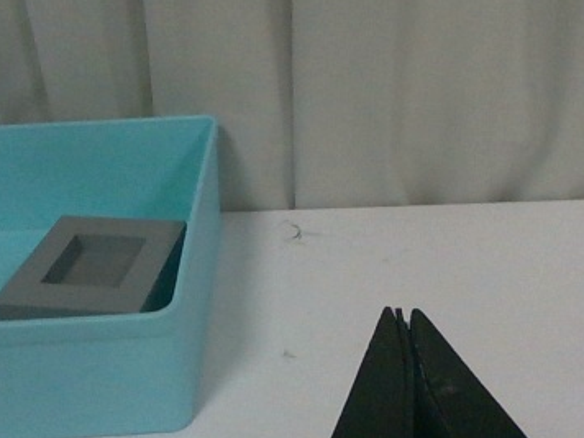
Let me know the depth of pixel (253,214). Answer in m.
approximately 0.596 m
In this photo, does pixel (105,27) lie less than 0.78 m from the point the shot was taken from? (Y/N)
Y
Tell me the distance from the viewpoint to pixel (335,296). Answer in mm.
approximately 501 mm
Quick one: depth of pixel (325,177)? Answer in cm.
approximately 57.6 cm
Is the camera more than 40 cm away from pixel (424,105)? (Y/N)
Y
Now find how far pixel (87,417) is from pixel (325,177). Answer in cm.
approximately 28.0 cm
